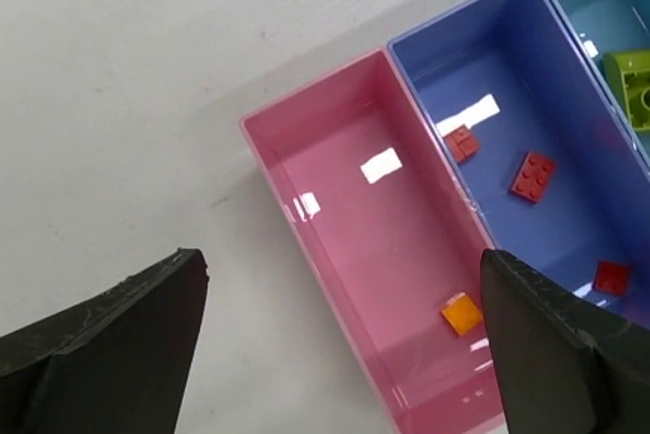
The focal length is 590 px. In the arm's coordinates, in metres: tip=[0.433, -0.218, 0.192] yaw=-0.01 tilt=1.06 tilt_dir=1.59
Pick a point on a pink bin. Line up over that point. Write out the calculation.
Pink bin: pixel (391, 235)
Where the gripper would land: (367, 281)
Error right in the picture ≈ 0.014 m
Error up in the picture ≈ 0.024 m
Picture right, in the arm's axes = (cos(yaw), sin(yaw)) = (cos(-0.01), sin(-0.01)) = (1.000, -0.010)
Picture up, in the arm's axes = (-sin(yaw), cos(yaw)) = (0.010, 1.000)
Move = error right × picture right + error up × picture up = 0.014 × (1.000, -0.010) + 0.024 × (0.010, 1.000) = (0.014, 0.024) m
Target = tip + move = (0.433, -0.218) + (0.014, 0.024) = (0.447, -0.194) m
Distance to move = √(0.014² + 0.024²) = 0.028 m
Lined up already (within 0.02 m)? 0.028 ≥ 0.02, so no
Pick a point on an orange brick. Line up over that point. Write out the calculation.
Orange brick: pixel (462, 311)
Where the gripper would land: (367, 281)
Error right in the picture ≈ 0.049 m
Error up in the picture ≈ -0.016 m
Picture right, in the arm's axes = (cos(yaw), sin(yaw)) = (cos(-0.01), sin(-0.01)) = (1.000, -0.010)
Picture up, in the arm's axes = (-sin(yaw), cos(yaw)) = (0.010, 1.000)
Move = error right × picture right + error up × picture up = 0.049 × (1.000, -0.010) + (-0.016) × (0.010, 1.000) = (0.049, -0.016) m
Target = tip + move = (0.433, -0.218) + (0.049, -0.016) = (0.482, -0.234) m
Distance to move = √(0.049² + (-0.016)²) = 0.052 m
Lined up already (within 0.02 m)? 0.052 ≥ 0.02, so no
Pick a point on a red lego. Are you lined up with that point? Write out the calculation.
Red lego: pixel (534, 174)
Where the gripper would land: (367, 281)
Error right in the picture ≈ 0.089 m
Error up in the picture ≈ 0.055 m
Picture right, in the arm's axes = (cos(yaw), sin(yaw)) = (cos(-0.01), sin(-0.01)) = (1.000, -0.010)
Picture up, in the arm's axes = (-sin(yaw), cos(yaw)) = (0.010, 1.000)
Move = error right × picture right + error up × picture up = 0.089 × (1.000, -0.010) + 0.055 × (0.010, 1.000) = (0.090, 0.054) m
Target = tip + move = (0.433, -0.218) + (0.090, 0.054) = (0.523, -0.164) m
Distance to move = √(0.090² + 0.054²) = 0.105 m
Lined up (within 0.02 m)? 0.105 ≥ 0.02, so no
